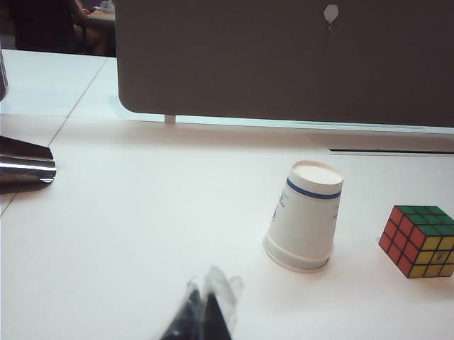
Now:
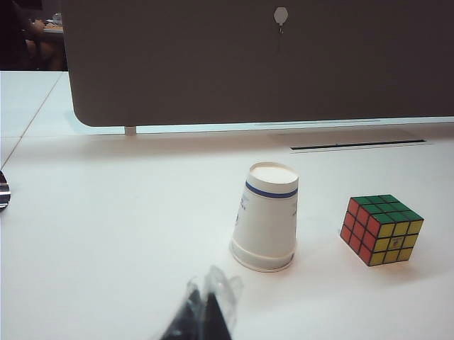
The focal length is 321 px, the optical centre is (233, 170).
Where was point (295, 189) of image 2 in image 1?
[339, 191]
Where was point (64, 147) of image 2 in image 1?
[107, 130]
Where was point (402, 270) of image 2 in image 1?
[444, 286]
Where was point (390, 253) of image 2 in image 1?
[432, 267]
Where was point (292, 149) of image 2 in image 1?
[331, 150]
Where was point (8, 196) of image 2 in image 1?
[54, 172]
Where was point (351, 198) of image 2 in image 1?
[395, 206]
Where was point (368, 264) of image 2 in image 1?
[407, 276]
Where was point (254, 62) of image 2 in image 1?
[299, 59]
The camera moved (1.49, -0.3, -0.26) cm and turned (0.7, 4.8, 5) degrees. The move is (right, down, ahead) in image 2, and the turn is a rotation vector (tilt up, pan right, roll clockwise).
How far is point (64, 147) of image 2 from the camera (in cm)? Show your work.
Same point in image 1: (107, 130)
Lens distortion: small
Corrected for the turn = (107, 130) rotated by (-0.7, -4.8, -5) degrees = (72, 145)
Disparity in x = 72 - 64 = 8 px, too small to triangulate
Estimated depth ~ 59.1 cm
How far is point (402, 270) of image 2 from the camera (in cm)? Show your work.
Same point in image 1: (444, 286)
Lens distortion: small
Corrected for the turn = (444, 286) rotated by (-0.7, -4.8, -5) degrees = (417, 268)
Disparity in x = 417 - 402 = 15 px
Pixels from centre = 417 - 233 = 184 px
Depth = (focal length * move right - pixels from centre * move ahead) / disparity = (321 * 1.49 - 184 * (-0.26)) / 15 = (478.29 - (-47.84)) / 15 = 526.13 / 15 = 35.1 cm
